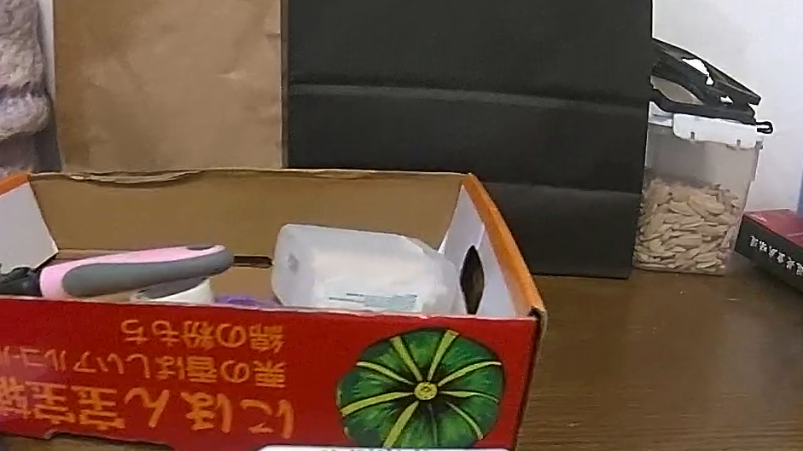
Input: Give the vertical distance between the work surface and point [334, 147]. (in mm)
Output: 85mm.
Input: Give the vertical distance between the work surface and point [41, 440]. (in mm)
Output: 0mm.
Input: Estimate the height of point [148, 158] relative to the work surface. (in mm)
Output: 70mm.
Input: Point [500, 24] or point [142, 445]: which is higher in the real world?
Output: Point [500, 24].
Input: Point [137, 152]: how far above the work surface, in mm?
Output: 74mm.
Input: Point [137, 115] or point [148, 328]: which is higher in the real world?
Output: Point [137, 115].
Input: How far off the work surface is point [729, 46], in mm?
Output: 192mm.
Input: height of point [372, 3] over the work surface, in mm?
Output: 186mm.
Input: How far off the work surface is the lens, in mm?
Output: 162mm.
